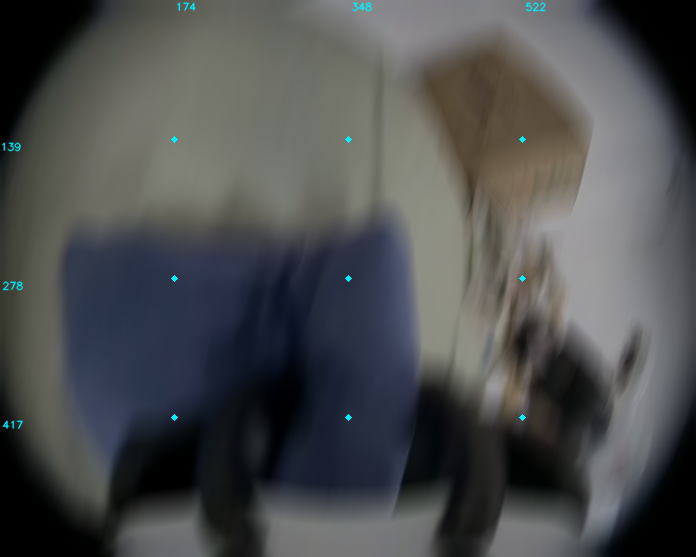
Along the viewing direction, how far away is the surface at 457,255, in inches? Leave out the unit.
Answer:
15.9
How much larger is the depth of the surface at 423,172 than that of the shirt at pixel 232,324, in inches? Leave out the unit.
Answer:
9.7
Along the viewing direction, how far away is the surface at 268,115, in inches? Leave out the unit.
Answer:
6.1
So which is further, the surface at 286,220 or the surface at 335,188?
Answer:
surface at 335,188
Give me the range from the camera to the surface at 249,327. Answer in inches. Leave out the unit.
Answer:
4.3
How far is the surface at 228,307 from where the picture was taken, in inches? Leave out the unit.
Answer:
4.1
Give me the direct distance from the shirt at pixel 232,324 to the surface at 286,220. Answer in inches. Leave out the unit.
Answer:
3.7
